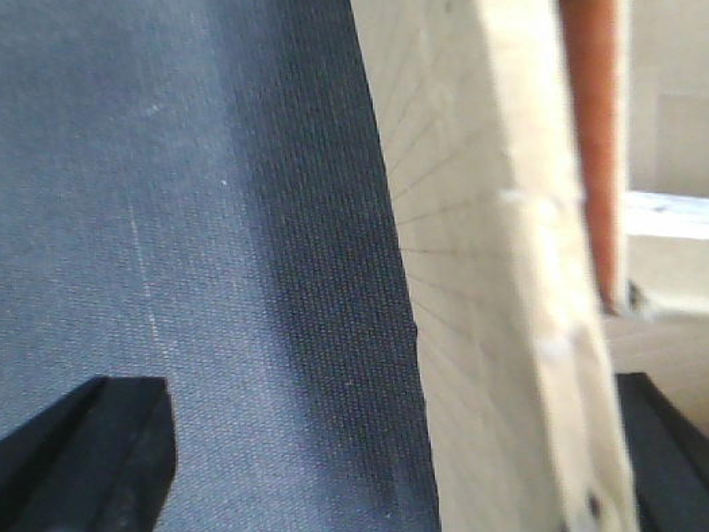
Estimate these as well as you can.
Need to know the nearer one: the cardboard box wall at <485, 204> or the point at <42, 388>. cardboard box wall at <485, 204>
Distance from camera to the point at <408, 343> minus distance to the point at <403, 191>: what is it in inches? Digits only. 3.5
Need the camera-distance difference: the point at <128, 104> minus the point at <442, 311>. Give it in inches. Digits only. 4.8
I need to know if the point at <449, 146> is closer than 6 inches to the camera. (yes/no) yes
What distance is the point at <365, 355> from the camera at in inches? Digits only. 10.5
What's the distance between the cardboard box wall at <485, 204> and the point at <403, 191> in inches? Digits only. 3.9
